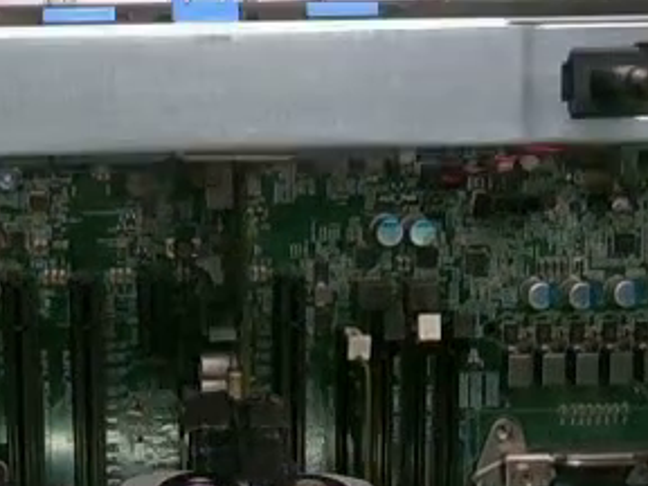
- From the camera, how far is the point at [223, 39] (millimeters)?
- Looking through the camera, the point at [223, 39] is about 114 mm away.
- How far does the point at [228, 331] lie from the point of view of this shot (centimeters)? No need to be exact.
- Seen from the camera, the point at [228, 331] lies at a depth of 27 cm.
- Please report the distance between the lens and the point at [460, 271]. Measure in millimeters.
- The depth of the point at [460, 271] is 284 mm.
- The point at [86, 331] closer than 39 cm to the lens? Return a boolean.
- True
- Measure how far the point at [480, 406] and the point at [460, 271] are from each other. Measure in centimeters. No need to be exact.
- The point at [480, 406] and the point at [460, 271] are 4 cm apart.
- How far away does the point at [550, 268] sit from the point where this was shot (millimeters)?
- The camera is separated from the point at [550, 268] by 287 mm.
